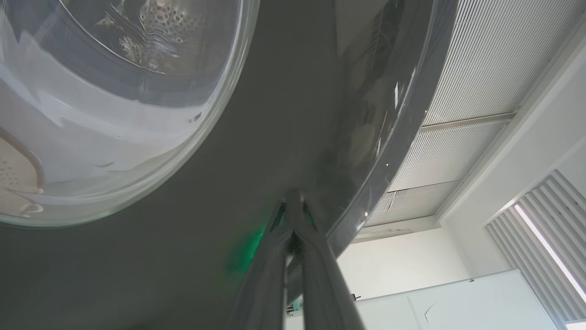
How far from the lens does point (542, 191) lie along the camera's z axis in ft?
5.338

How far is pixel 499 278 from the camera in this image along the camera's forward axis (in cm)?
120.2

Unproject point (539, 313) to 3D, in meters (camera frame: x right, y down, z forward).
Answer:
(1.323, 0.726, 1.115)

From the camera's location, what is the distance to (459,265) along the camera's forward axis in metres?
2.150

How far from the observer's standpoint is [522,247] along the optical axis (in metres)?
1.703

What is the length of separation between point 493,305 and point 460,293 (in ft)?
0.592

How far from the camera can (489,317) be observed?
111.1 cm

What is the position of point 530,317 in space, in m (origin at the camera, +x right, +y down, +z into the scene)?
(1.263, 0.739, 1.107)

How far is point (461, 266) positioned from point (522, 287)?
3.475ft

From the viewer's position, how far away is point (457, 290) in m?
1.179

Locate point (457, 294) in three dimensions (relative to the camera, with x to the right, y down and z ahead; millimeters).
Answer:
(880, 626, 1169)

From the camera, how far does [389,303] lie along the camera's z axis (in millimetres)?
1155

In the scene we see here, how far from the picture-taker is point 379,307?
1145 millimetres

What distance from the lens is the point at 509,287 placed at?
1.180m
